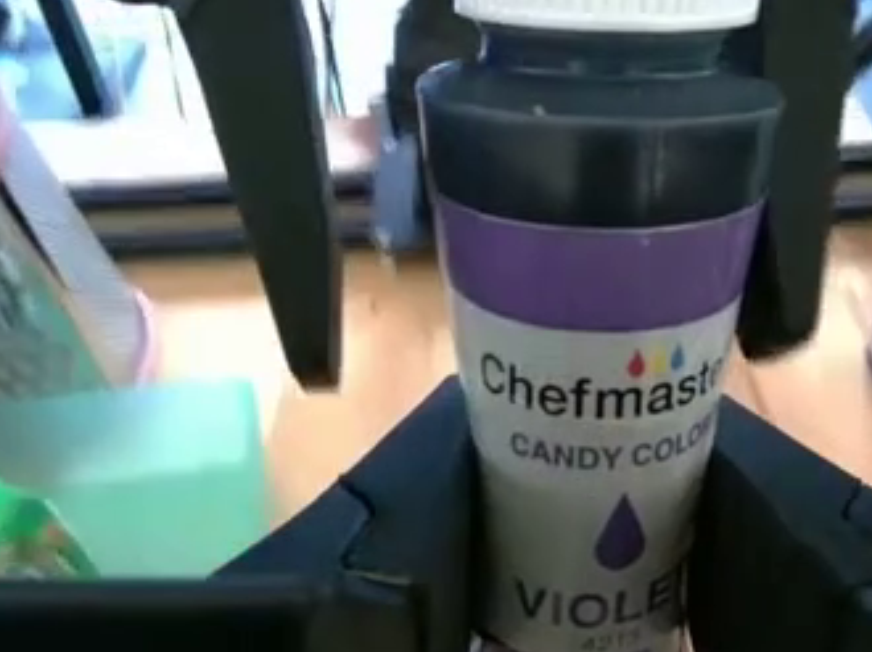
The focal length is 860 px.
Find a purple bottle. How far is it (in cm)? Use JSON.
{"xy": [595, 133], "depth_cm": 6.5}
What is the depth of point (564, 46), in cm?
6.9
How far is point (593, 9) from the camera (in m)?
0.066
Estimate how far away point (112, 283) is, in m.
0.531
